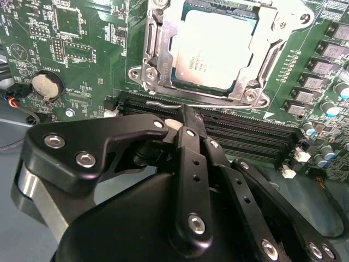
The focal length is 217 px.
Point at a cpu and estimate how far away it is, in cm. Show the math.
Position in the image: (215, 48)
Endpoints: (177, 42), (250, 57)
Span in pixels = sqrt((250 - 177)^2 + (57 - 42)^2) = 75 px
True span ≈ 4.6 cm
Distance from the camera = focal length * true span / span in pixels = 217 * 4.6 / 75 = 13.3 cm
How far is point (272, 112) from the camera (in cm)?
16.2
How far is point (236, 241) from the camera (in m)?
0.07
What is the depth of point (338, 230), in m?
0.16
